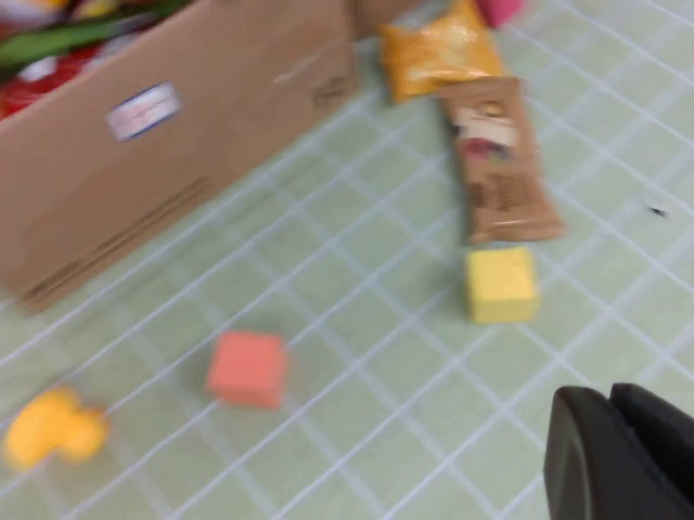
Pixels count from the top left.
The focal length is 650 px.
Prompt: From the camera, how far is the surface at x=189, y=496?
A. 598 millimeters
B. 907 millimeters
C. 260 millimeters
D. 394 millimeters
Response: D

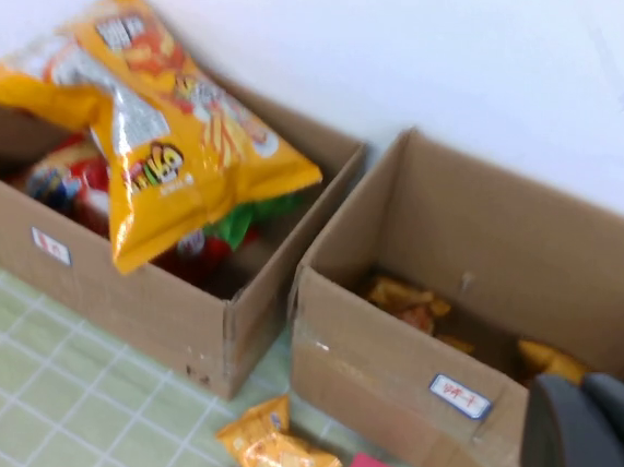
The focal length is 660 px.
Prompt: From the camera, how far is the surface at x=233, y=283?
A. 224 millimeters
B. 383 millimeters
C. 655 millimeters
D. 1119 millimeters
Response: C

